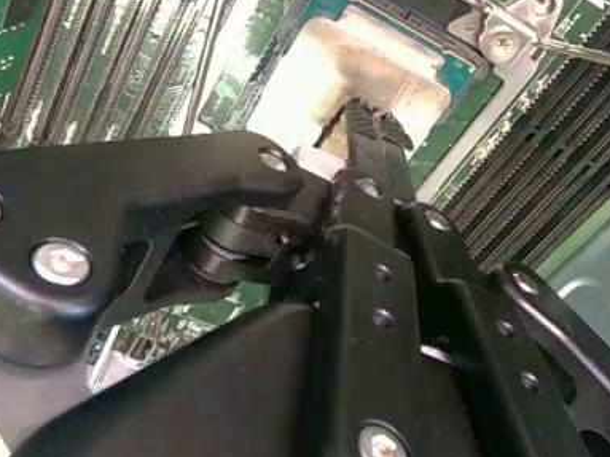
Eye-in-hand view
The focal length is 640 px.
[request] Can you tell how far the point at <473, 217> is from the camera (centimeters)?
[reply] 18.9 centimeters.
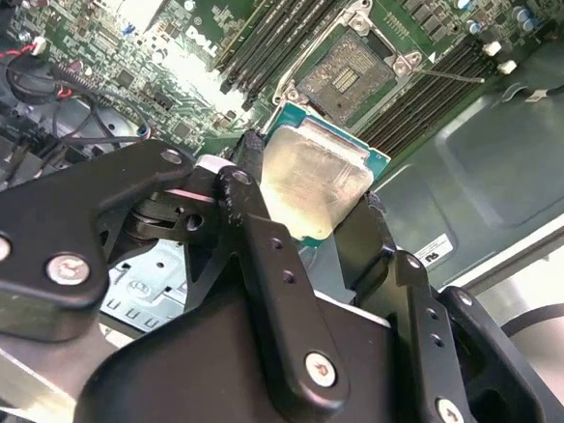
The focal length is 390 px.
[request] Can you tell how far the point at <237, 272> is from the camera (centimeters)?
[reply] 8.9 centimeters.
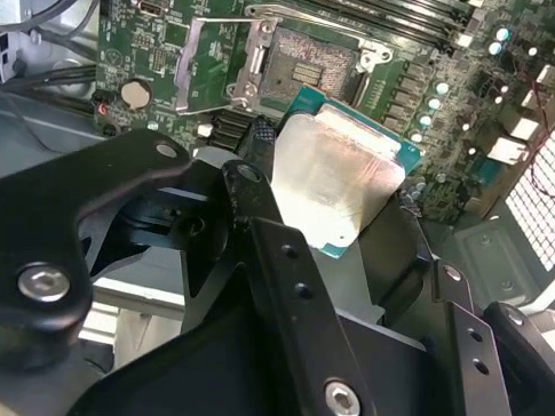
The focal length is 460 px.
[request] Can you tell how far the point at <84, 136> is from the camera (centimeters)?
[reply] 34.4 centimeters.
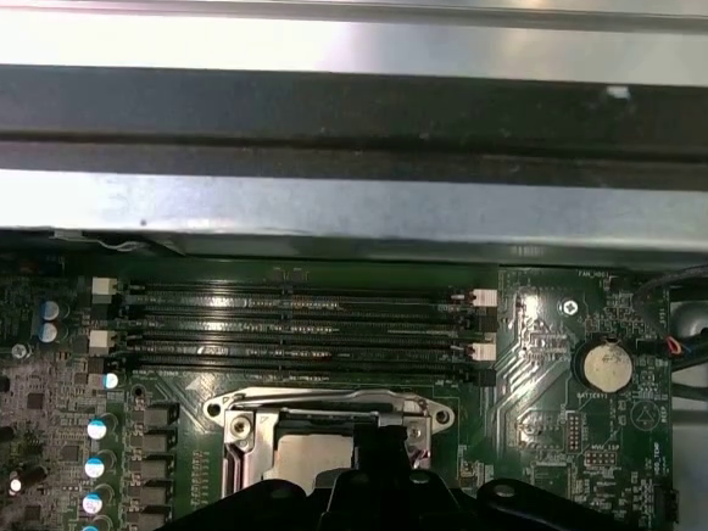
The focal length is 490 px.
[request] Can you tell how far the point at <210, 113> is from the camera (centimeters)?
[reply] 5.3 centimeters.
